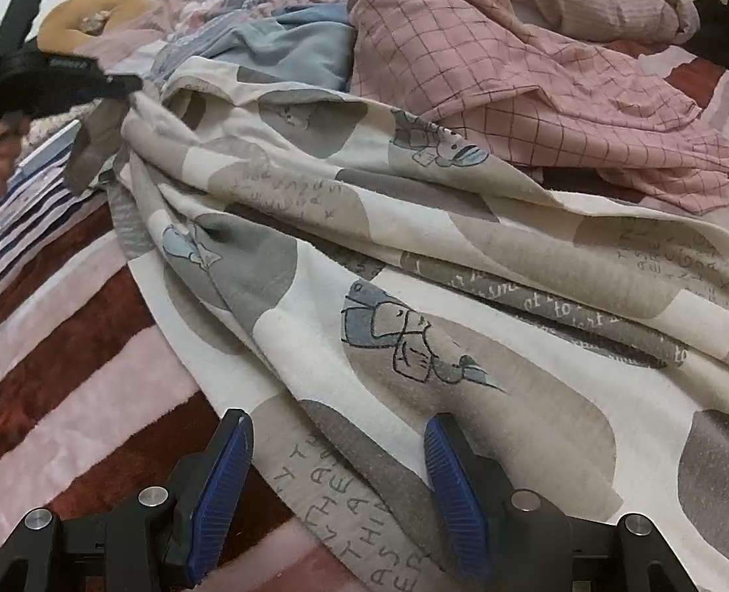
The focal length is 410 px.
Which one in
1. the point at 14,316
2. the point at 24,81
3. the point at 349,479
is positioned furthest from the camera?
the point at 14,316

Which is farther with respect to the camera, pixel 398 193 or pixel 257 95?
pixel 257 95

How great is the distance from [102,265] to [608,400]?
317 mm

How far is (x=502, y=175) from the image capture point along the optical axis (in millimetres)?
195

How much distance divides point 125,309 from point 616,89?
0.377 m

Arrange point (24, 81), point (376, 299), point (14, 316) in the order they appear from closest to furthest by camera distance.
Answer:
1. point (376, 299)
2. point (24, 81)
3. point (14, 316)

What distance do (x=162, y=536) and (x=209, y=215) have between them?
183 millimetres

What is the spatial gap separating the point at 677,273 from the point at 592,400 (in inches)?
4.03

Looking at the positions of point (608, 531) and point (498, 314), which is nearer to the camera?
point (608, 531)

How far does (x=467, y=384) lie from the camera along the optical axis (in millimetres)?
120

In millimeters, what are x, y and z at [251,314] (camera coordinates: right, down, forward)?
(-46, 7, 162)

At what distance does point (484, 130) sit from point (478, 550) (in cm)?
21.4

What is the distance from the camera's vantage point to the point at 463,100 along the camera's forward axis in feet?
0.672

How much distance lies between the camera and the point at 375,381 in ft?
0.447

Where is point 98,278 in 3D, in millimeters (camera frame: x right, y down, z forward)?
(-190, -15, 247)

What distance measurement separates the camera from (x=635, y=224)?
0.566 ft

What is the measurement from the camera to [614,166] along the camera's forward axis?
0.707 feet

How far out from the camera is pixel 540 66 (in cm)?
22.0

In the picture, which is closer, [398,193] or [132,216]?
[398,193]

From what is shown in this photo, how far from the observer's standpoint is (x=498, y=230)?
6.52 inches

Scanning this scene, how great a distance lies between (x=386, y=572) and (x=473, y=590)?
28 millimetres

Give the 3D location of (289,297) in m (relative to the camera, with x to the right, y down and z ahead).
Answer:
(-0.030, 0.000, 0.163)

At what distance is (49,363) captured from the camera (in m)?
0.201
